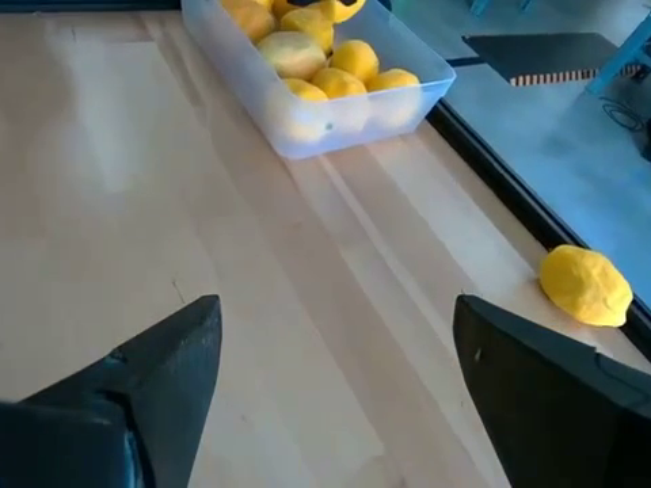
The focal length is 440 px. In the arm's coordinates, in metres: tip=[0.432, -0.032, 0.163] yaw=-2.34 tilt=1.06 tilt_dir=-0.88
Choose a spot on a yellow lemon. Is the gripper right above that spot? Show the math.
Yellow lemon: pixel (586, 286)
Where the gripper would land: (257, 471)
Error right in the image ≈ 0.236 m
Error up in the image ≈ 0.128 m
Image right, in the arm's axes = (cos(yaw), sin(yaw)) = (cos(-2.34), sin(-2.34)) = (-0.696, -0.718)
Image up, in the arm's axes = (-sin(yaw), cos(yaw)) = (0.718, -0.696)
Move = error right · image right + error up · image up = 0.236 · (-0.696, -0.718) + 0.128 · (0.718, -0.696) = (-0.072, -0.259) m
Target = tip + move = (0.432, -0.032) + (-0.072, -0.259) = (0.360, -0.291) m
Length of the move = √((-0.072)² + (-0.259)²) = 0.269 m
Lined up (within 0.02 m)? 0.269 ≥ 0.02, so no
